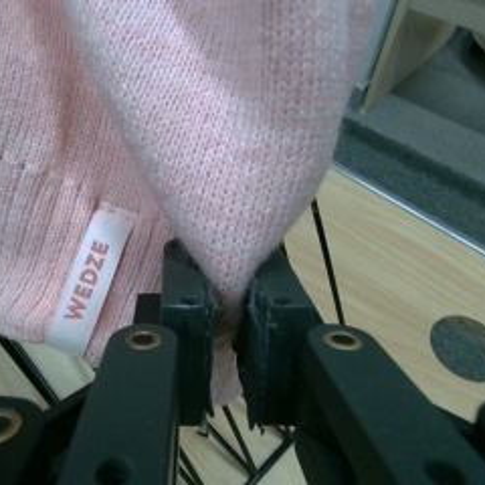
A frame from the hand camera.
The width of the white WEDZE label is 0.011 meters.
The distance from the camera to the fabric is 0.109 meters.
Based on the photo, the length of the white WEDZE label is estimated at 0.043 meters.
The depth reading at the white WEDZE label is 0.123 meters.
